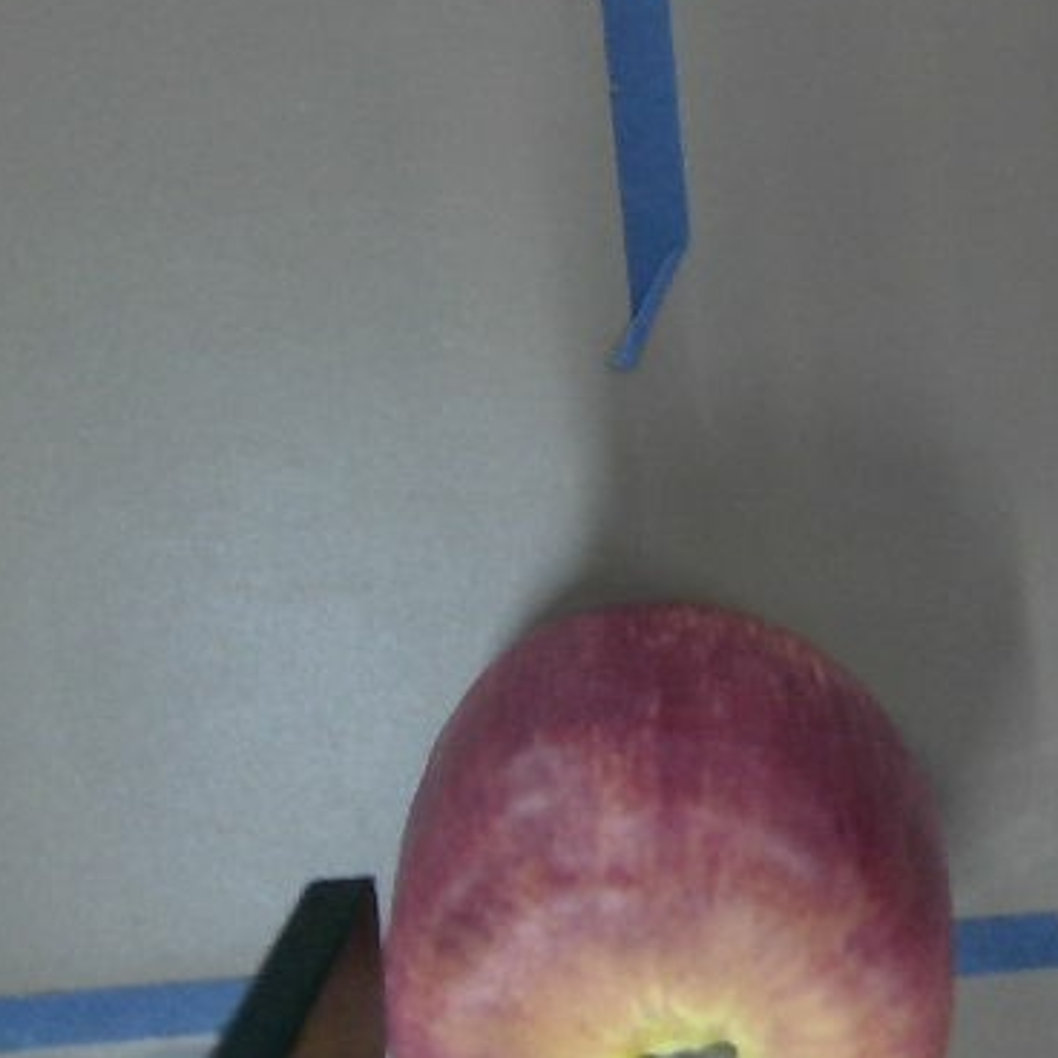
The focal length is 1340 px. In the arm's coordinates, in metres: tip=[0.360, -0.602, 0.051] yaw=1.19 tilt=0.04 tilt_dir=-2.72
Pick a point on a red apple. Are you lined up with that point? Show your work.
Red apple: at (668, 901)
Where the gripper would land: (777, 901)
Error right in the picture ~ -0.013 m
Error up in the picture ~ 0.005 m
Picture right, in the arm's axes = (cos(yaw), sin(yaw)) = (cos(1.19), sin(1.19)) = (0.372, 0.928)
Picture up, in the arm's axes = (-sin(yaw), cos(yaw)) = (-0.928, 0.372)
Move = error right * picture right + error up * picture up = -0.013 * (0.372, 0.928) + 0.005 * (-0.928, 0.372) = (-0.009, -0.010) m
New position = tip + move = (0.360, -0.602) + (-0.009, -0.010) = (0.351, -0.612) m
Distance to move = sqrt((-0.009)**2 + (-0.010)**2) = 0.013 m
Lined up (within 0.02 m)? 0.013 < 0.02, so yes
